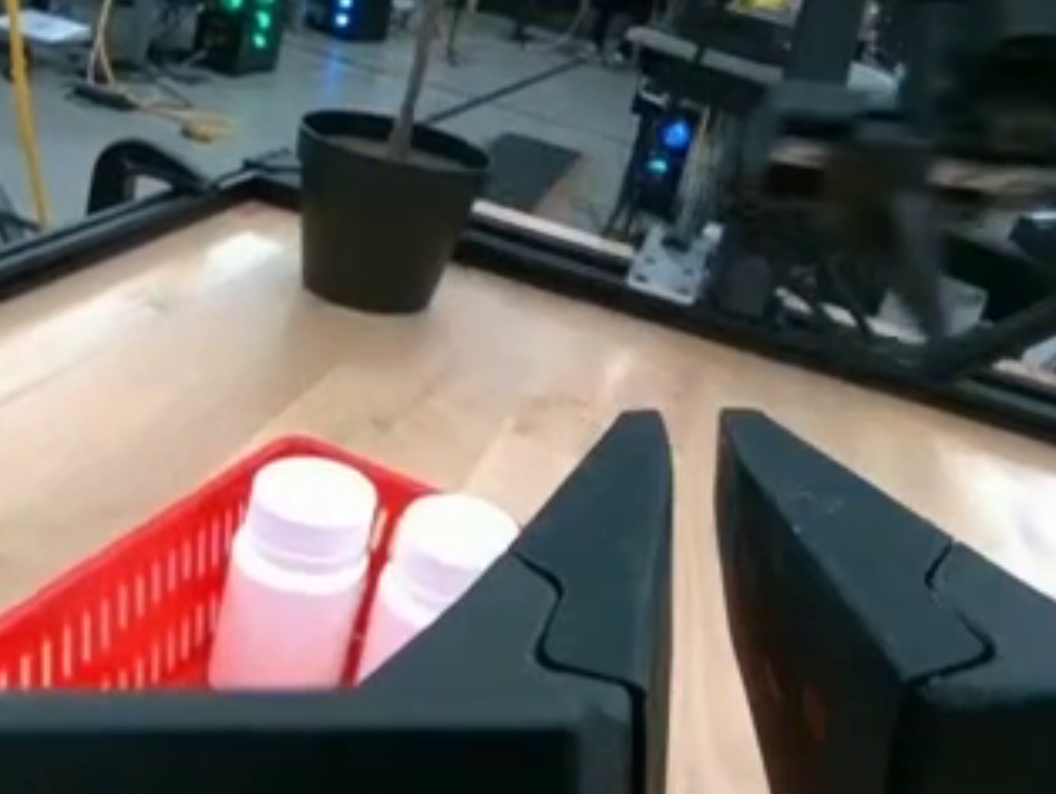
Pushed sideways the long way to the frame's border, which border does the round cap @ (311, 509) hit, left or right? right
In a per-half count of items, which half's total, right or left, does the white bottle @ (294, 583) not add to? right
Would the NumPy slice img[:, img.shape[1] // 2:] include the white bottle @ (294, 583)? no
